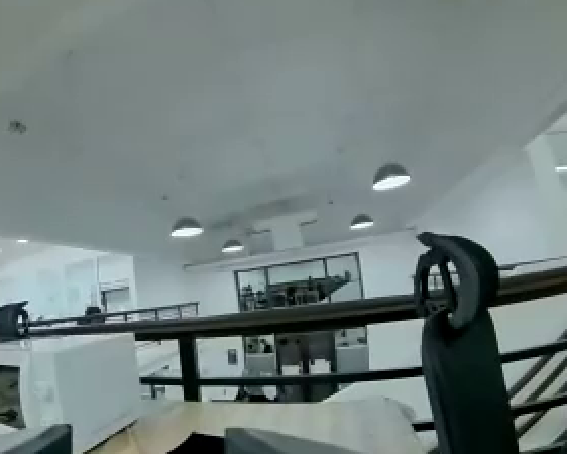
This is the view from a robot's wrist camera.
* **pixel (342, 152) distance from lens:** 510 cm
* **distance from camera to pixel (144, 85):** 288 cm
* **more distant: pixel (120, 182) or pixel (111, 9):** pixel (120, 182)
